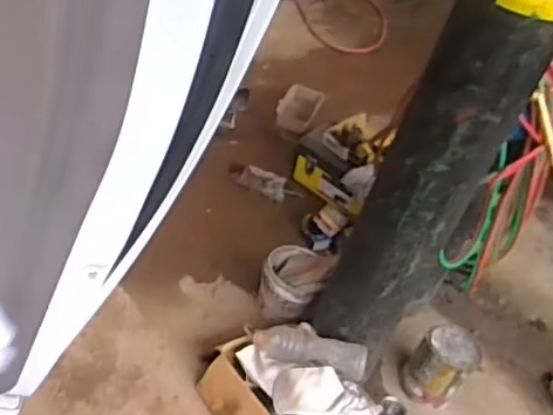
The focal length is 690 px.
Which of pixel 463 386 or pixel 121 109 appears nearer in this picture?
pixel 121 109

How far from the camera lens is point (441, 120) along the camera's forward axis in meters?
1.489

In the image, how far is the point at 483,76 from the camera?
4.629 ft

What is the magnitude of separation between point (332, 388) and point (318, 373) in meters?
0.055

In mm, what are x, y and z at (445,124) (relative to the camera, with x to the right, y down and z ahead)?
(343, -171, 1490)

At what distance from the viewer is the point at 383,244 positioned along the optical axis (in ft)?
5.734

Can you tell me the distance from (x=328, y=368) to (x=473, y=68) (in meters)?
0.882

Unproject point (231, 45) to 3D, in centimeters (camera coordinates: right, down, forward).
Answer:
(-2.4, -8.2, 34.7)

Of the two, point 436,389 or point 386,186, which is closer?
point 386,186

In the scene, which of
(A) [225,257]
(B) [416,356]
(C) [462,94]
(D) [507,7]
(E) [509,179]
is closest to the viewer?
(D) [507,7]

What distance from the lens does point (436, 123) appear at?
4.915 feet

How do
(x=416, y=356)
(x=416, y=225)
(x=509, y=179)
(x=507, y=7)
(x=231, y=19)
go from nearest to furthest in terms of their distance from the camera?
(x=231, y=19) → (x=507, y=7) → (x=416, y=225) → (x=509, y=179) → (x=416, y=356)

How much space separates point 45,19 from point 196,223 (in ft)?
7.574

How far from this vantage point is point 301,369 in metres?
1.886

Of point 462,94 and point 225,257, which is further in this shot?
point 225,257

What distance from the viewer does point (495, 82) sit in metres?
1.411

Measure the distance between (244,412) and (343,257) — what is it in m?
0.519

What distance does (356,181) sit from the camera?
2686 mm

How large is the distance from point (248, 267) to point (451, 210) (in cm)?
117.4

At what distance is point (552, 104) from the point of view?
1818mm

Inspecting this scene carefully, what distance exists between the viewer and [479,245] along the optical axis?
211.4 centimetres

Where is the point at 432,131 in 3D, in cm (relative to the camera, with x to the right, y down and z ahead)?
(32.2, -15.9, 151.0)

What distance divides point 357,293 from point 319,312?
0.214 meters
